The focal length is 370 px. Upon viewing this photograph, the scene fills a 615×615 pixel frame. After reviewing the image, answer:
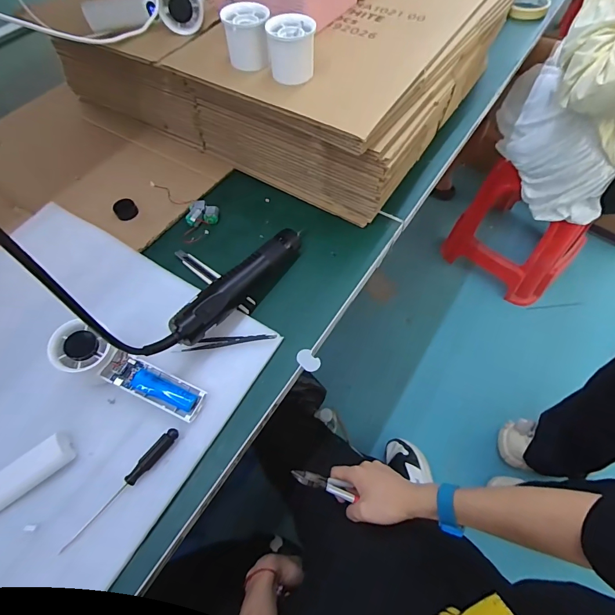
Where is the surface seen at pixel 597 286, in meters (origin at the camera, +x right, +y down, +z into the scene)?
(1.046, -0.076, 1.343)

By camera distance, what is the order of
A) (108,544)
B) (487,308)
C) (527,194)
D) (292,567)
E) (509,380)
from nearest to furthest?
(108,544) → (292,567) → (527,194) → (509,380) → (487,308)

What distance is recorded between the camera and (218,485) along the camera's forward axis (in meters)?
0.37

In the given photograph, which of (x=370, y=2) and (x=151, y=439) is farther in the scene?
(x=370, y=2)

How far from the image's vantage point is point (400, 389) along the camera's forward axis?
1.12 m

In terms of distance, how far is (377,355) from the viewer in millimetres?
1205

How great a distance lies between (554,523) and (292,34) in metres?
0.58

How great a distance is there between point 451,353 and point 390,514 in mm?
793

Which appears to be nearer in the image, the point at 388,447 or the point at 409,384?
the point at 388,447

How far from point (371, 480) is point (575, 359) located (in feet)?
3.27

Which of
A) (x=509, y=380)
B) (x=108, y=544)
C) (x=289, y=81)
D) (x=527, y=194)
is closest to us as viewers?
(x=108, y=544)

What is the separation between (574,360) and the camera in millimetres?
1143

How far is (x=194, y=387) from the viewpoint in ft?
1.30

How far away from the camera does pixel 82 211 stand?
533 millimetres

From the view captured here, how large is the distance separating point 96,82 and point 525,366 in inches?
50.13

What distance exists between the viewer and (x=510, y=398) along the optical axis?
1107 millimetres

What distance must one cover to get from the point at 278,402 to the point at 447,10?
59.4 cm

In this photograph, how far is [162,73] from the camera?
1.725ft

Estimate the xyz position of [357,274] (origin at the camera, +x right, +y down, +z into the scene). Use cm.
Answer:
(6.4, -4.3, 47.9)

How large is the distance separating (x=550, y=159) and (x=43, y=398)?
1.09 metres

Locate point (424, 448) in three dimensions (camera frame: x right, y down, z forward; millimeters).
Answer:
(343, 413, 1092)

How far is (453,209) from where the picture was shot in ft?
4.89

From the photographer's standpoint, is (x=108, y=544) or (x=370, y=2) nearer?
(x=108, y=544)
